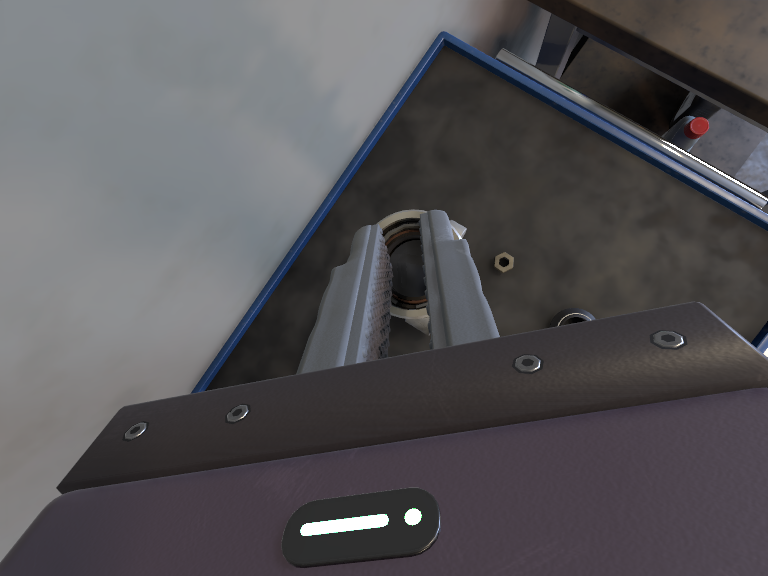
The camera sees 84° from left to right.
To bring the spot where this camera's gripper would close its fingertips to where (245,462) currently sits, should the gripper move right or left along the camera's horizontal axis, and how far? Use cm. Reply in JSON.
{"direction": "left", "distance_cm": 3.1}

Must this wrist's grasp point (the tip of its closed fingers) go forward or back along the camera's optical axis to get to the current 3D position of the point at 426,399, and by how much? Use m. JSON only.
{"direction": "back", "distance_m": 0.119}

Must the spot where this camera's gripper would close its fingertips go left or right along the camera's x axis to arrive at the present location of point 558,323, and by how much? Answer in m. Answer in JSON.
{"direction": "right", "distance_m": 0.171}

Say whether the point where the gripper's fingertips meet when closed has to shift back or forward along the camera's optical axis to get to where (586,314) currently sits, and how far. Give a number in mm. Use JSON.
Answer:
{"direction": "forward", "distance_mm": 251}

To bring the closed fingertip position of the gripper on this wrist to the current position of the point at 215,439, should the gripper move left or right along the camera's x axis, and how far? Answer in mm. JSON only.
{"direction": "left", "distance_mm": 38}

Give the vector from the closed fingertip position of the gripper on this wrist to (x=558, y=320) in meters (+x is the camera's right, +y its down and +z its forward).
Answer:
(0.172, 0.053, 0.254)

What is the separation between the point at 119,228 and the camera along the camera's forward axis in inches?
10.69

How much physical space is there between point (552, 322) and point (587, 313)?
3.6 cm

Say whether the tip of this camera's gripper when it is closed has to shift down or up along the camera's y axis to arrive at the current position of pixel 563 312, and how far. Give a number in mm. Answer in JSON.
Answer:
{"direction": "down", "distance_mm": 45}

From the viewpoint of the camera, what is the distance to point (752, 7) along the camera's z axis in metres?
0.510

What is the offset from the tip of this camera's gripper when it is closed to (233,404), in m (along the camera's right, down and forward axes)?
(-0.037, 0.041, -0.107)

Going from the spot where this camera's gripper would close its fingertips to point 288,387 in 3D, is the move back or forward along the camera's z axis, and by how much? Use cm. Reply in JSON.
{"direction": "back", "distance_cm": 10.7}

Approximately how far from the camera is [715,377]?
0.056 meters

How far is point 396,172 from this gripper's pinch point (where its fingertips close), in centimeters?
32.8

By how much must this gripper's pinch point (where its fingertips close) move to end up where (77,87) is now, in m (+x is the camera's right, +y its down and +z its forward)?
(-0.155, -0.076, 0.015)

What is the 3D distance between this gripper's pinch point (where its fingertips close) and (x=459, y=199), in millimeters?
313

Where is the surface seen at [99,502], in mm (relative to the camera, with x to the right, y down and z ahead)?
(-43, 32, 64)

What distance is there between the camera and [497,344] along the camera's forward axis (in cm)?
7.3
